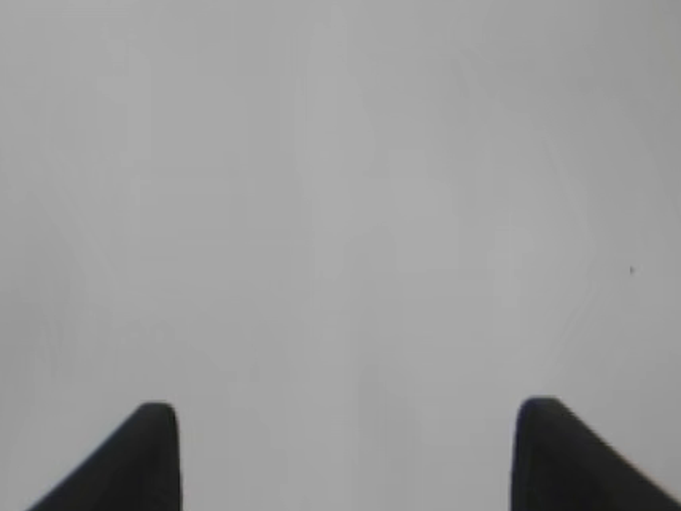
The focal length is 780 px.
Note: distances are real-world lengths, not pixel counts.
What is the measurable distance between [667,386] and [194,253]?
6.26 inches

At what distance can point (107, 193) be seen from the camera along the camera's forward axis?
0.272 metres

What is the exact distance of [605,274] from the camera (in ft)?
0.859

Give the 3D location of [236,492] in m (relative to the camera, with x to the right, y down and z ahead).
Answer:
(-0.031, 0.070, 0.233)

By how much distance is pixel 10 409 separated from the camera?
0.244m

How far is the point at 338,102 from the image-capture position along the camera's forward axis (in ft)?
0.920

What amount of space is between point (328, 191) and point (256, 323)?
0.053 m

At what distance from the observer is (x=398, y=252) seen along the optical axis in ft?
0.867

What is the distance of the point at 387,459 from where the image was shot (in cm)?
23.7

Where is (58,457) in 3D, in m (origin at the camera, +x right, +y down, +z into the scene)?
(-0.085, 0.061, 0.239)

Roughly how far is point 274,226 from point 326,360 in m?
0.051

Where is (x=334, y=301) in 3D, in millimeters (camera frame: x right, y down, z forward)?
(-2, 15, 258)

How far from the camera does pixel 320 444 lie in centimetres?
23.9

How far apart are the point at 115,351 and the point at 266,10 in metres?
0.140

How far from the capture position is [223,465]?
236 mm

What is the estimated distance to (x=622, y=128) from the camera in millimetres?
277

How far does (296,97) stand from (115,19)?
0.078 metres

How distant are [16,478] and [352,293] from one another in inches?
4.57
